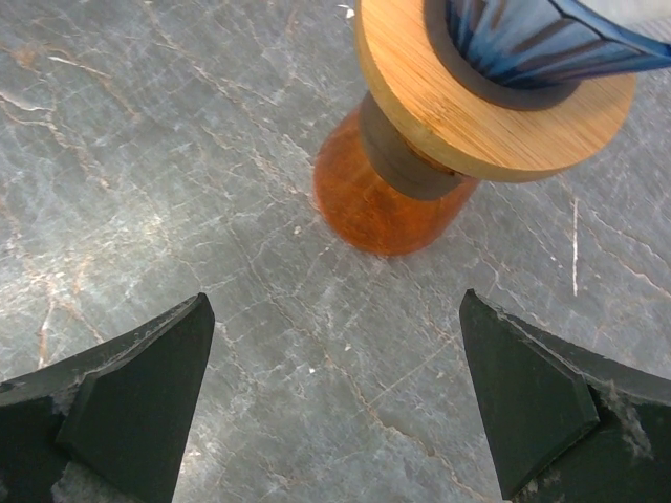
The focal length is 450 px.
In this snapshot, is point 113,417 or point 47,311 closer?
point 113,417

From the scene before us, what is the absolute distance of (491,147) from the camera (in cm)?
13.7

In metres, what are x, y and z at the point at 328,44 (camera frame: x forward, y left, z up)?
(0.299, 0.005, 0.137)

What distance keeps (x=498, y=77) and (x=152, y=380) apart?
0.127 metres

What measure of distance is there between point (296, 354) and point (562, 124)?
0.172m

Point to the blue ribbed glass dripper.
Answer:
(526, 42)

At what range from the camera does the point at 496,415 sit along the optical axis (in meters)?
0.116

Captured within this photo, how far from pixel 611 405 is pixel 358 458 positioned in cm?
20.1

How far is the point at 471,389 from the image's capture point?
266mm

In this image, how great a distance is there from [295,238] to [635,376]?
0.202 metres

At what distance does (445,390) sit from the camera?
26.3cm

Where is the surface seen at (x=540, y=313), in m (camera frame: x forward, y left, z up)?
(0.287, -0.131, -0.040)

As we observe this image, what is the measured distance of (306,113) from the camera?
0.284 meters

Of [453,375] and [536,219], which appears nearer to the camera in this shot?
[453,375]

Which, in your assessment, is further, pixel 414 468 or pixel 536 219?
pixel 536 219

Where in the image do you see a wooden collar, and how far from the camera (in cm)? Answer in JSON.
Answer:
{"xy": [485, 115], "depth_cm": 13.9}

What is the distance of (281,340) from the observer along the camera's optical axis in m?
0.250

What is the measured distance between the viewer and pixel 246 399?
24.0 cm

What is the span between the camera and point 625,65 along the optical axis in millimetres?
97
